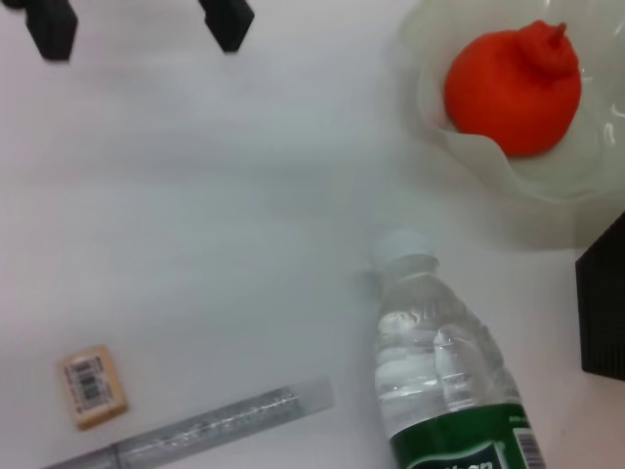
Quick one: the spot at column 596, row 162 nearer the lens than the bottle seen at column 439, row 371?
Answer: No.
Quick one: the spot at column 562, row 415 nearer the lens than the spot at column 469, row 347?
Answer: No.
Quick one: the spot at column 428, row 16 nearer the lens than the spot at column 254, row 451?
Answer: No.
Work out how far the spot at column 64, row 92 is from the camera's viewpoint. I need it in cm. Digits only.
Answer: 37.6
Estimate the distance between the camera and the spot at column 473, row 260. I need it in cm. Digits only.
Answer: 34.7
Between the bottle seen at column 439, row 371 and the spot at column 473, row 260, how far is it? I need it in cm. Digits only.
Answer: 11.6
